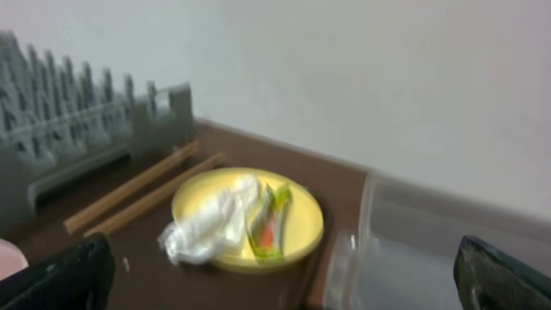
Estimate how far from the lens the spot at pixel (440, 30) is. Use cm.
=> 52.0cm
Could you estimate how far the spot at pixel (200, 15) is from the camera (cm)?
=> 65.2cm
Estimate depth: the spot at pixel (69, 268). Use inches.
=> 3.1in
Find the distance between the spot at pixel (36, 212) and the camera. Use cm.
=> 40.1cm
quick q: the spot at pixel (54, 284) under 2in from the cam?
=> no
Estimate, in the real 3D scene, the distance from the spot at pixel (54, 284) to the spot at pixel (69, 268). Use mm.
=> 6mm
